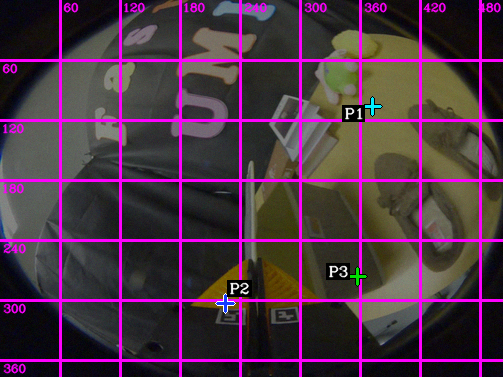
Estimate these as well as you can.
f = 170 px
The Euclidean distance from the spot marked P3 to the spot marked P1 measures 16.9 inches.
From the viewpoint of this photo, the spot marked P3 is 6.3 inches away.
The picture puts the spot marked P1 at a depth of 11.9 inches.
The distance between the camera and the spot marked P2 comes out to 2.9 inches.
